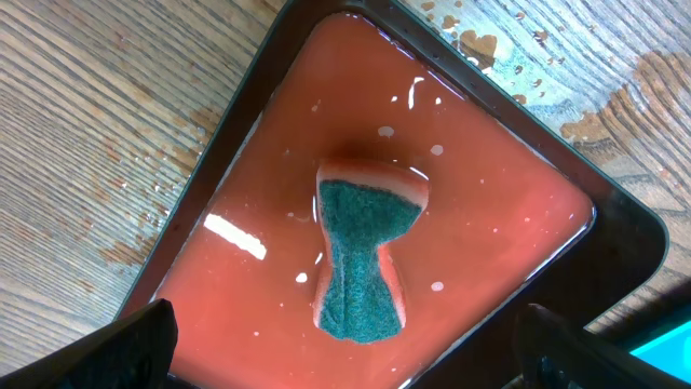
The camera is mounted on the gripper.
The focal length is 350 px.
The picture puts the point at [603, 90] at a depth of 16 cm.
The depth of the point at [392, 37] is 15 cm.
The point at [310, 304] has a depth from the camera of 21 cm.
